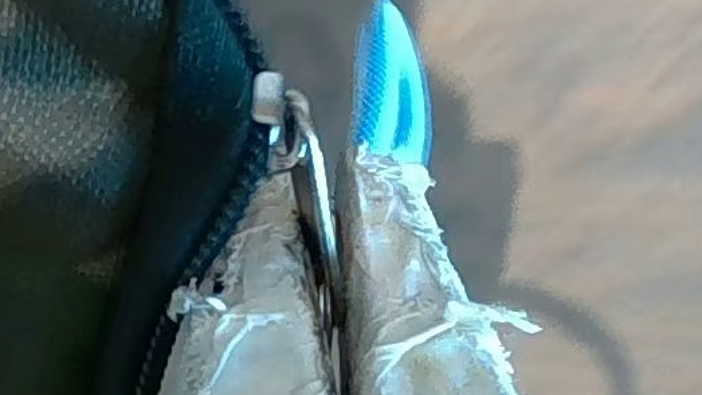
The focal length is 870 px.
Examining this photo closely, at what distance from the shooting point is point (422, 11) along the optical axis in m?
0.222

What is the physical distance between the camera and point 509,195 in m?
0.242

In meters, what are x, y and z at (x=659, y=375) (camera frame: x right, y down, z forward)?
(0.091, 0.053, 0.267)

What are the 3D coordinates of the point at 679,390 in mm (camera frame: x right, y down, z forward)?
(97, 58, 269)

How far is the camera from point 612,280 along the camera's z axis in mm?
254

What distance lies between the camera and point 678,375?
26.7 cm

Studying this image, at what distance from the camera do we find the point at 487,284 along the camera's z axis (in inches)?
10.00

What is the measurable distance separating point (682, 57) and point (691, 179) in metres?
0.034

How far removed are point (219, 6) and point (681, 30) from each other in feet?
0.376

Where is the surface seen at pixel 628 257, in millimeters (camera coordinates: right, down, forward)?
(76, 17, 251)

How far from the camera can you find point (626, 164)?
239 millimetres

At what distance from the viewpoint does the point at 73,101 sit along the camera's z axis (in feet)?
0.674

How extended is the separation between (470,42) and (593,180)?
0.170ft

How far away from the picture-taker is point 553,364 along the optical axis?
26.5 centimetres

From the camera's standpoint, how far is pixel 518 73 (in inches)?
9.02

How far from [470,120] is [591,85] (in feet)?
0.103
